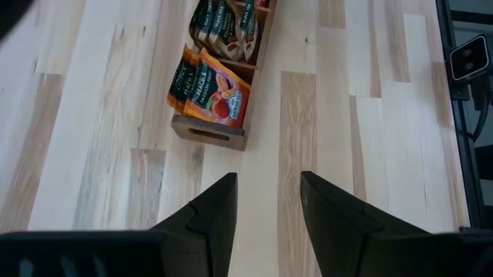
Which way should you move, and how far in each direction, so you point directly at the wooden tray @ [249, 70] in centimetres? 1.0 to the left and 3.5 up
